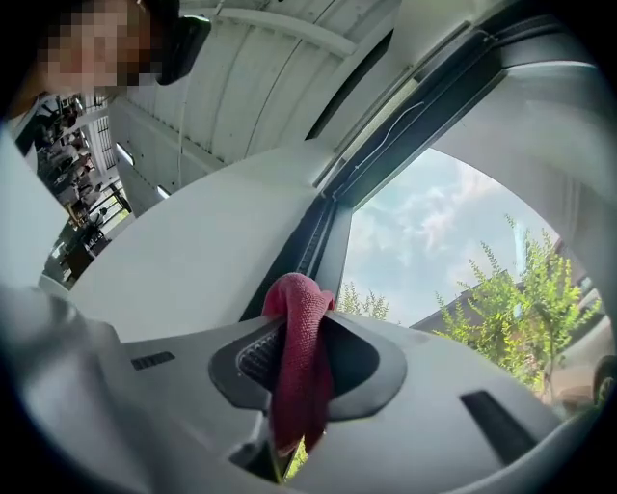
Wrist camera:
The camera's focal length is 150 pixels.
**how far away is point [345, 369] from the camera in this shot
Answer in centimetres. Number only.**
7.0

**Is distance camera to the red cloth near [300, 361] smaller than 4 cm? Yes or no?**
No

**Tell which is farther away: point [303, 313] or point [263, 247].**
point [263, 247]

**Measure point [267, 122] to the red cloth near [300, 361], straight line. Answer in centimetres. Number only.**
180.6

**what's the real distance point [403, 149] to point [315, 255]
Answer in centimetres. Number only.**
33.9

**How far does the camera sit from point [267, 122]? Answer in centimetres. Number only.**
122.0

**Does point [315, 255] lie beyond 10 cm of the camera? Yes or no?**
Yes

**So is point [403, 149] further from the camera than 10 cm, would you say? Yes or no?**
Yes

